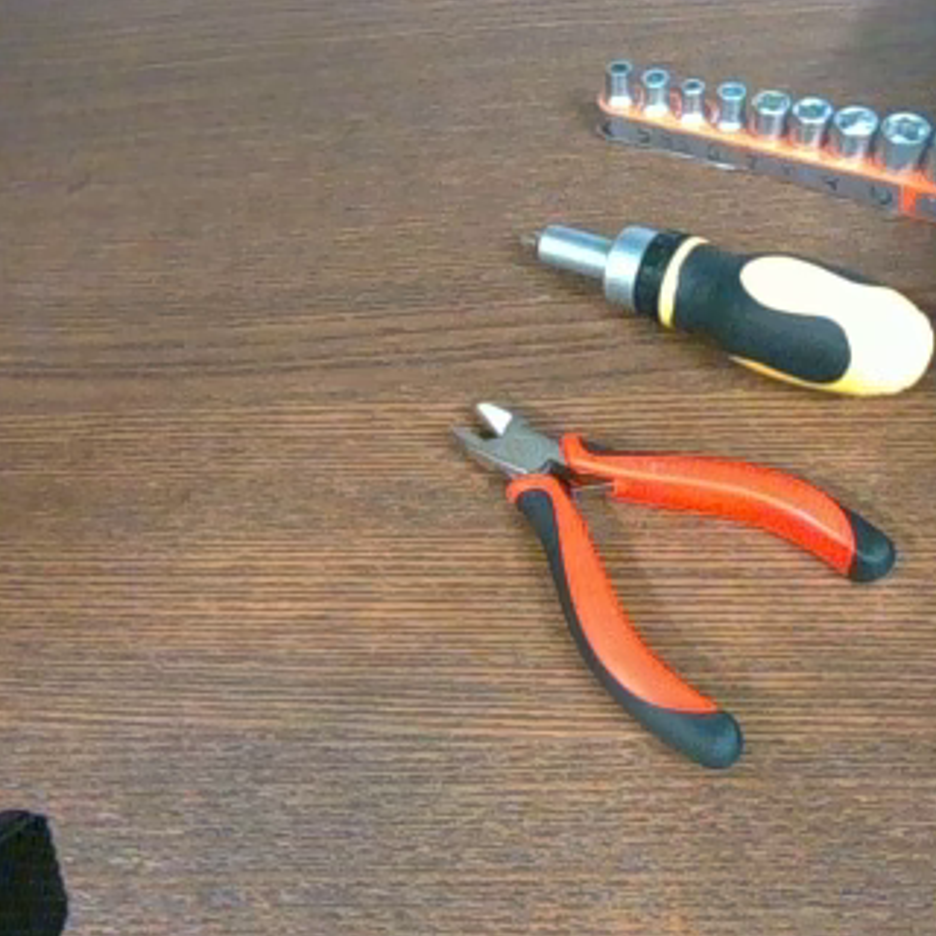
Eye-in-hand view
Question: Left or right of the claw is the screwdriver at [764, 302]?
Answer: Right.

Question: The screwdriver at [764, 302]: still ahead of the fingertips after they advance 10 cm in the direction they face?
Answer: Yep.

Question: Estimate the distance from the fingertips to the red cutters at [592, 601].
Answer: About 11.8 cm.

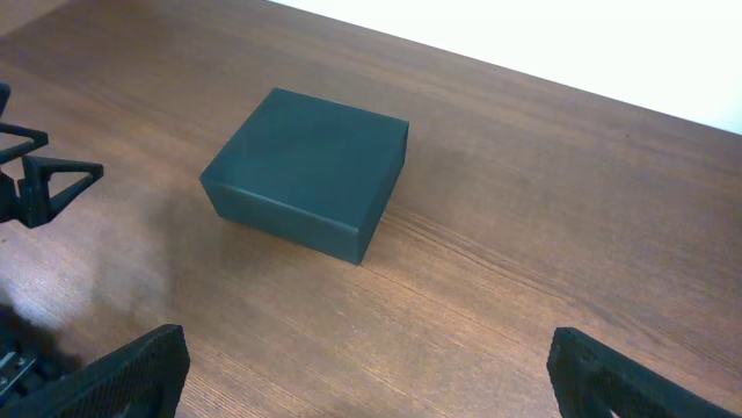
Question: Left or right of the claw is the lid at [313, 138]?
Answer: Left.

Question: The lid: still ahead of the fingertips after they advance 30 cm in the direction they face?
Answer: Yep.

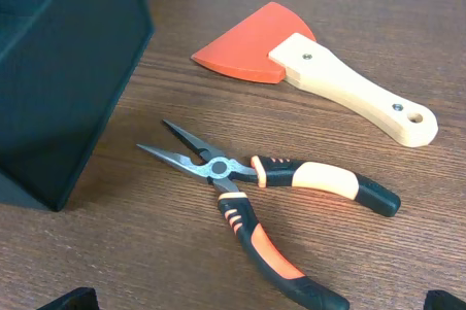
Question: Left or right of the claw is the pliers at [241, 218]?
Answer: Left.

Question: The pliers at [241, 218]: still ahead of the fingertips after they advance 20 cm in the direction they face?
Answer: Nope.

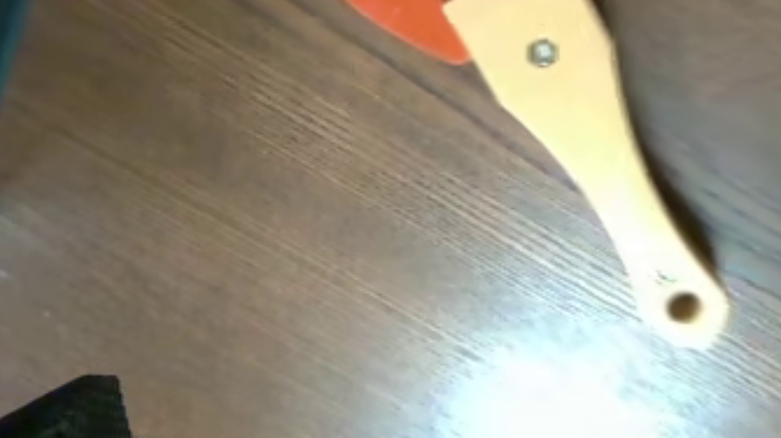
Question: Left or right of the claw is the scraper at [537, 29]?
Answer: Right.

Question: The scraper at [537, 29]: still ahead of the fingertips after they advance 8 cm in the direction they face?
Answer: Yep.

